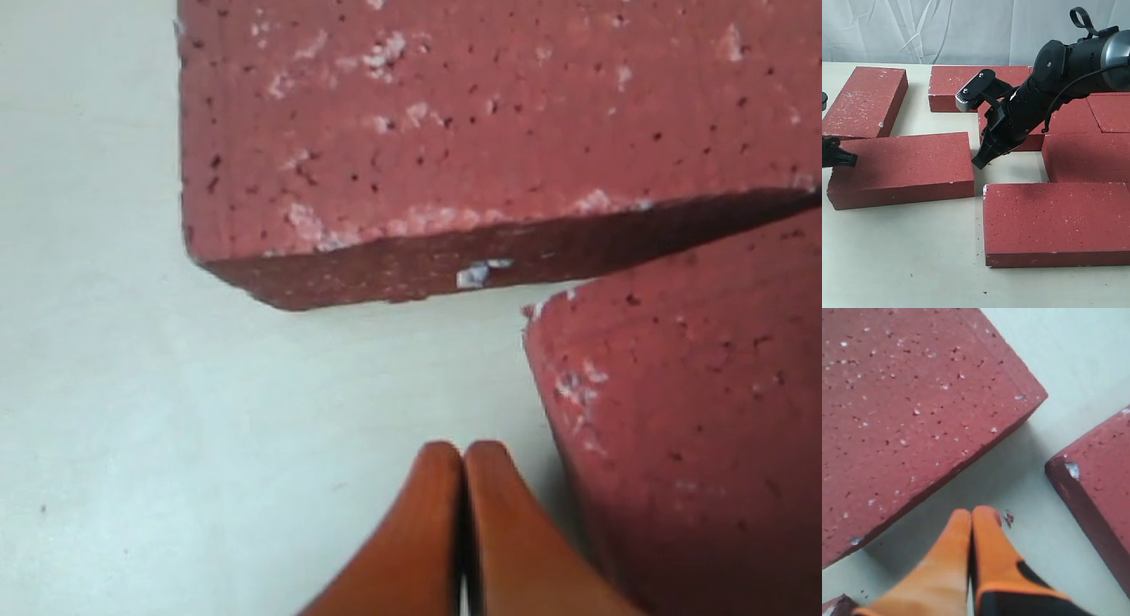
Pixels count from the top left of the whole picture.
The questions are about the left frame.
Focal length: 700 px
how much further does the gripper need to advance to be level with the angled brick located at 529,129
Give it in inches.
That'd be 1.1 in.
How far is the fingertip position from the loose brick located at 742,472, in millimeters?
44 mm from the fingertips.
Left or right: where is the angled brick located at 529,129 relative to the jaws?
I'd say right.
